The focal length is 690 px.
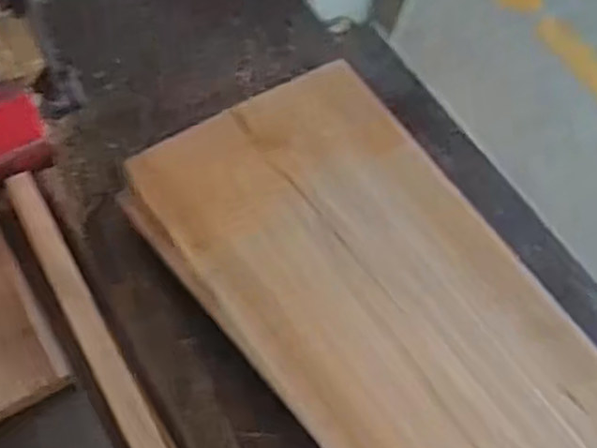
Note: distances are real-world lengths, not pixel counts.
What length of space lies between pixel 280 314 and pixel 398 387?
114 mm

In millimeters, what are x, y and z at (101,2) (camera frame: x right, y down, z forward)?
(-231, -250, 832)

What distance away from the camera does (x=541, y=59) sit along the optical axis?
78.42 inches

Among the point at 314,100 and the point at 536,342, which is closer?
the point at 536,342

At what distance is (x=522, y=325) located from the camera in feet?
1.945

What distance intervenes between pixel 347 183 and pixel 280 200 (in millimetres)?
65

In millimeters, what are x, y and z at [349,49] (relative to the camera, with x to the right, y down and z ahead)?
(51, -186, 821)

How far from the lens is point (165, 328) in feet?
2.055

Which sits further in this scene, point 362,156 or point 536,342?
point 362,156

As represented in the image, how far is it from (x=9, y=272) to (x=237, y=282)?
0.712ft

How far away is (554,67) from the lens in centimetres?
195.8

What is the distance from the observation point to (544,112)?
1.986 m

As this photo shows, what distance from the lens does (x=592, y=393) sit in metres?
0.561

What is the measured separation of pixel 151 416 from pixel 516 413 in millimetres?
293

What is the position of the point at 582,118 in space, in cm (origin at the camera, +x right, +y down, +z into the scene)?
(70.3, -24.6, 190.6)

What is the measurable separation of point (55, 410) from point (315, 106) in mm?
371

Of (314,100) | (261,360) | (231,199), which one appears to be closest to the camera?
(261,360)

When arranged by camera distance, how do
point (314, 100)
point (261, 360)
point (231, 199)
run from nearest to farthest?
1. point (261, 360)
2. point (231, 199)
3. point (314, 100)

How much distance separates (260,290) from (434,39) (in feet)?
5.580

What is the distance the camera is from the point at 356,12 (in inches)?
40.28

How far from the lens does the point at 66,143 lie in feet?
2.386

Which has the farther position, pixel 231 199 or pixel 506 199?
pixel 506 199

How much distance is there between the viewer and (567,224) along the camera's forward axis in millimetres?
1933
